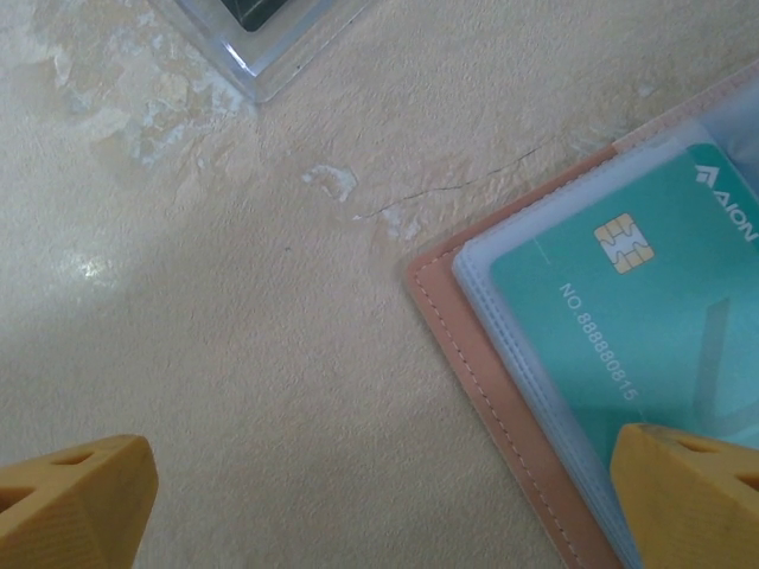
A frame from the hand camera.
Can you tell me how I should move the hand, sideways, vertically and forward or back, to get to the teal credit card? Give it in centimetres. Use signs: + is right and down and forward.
5.4, -2.6, 1.8
